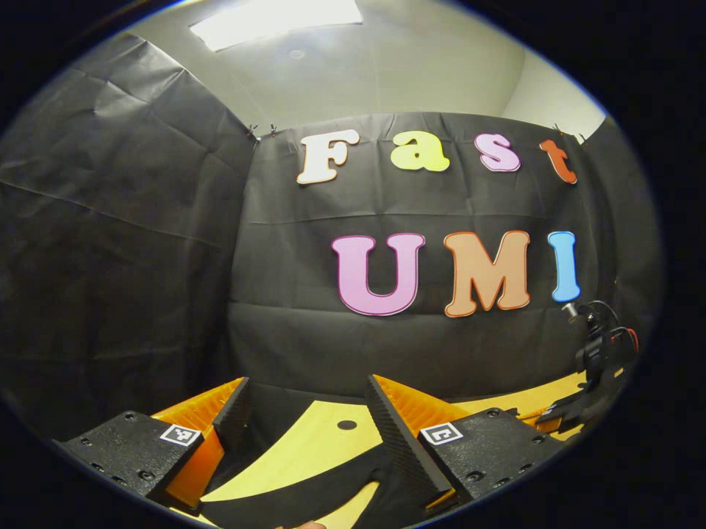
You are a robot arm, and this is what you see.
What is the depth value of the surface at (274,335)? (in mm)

It's about 760 mm away.

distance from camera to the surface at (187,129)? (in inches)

20.1 in from the camera.

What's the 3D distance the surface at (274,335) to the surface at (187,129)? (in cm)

That's roughly 90.0 cm.

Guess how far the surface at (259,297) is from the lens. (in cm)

81.4 cm, roughly.

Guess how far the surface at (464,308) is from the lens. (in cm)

66.4 cm from the camera.

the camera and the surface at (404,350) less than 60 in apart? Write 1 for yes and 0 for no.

1

